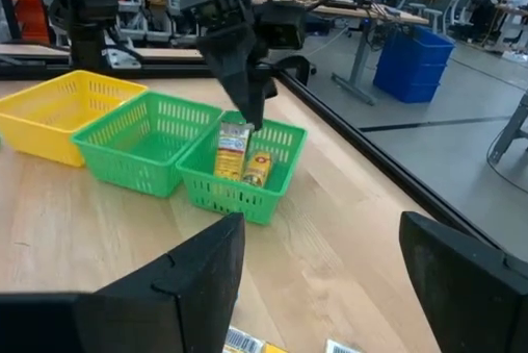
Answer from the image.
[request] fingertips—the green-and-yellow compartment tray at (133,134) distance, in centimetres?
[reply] 40.1 centimetres.
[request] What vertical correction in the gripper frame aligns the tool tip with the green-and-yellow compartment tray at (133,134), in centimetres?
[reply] Down by 5.8 centimetres.
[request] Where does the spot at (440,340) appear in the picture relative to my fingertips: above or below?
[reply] Below.
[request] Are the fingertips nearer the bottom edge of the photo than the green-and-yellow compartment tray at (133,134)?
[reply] Yes.
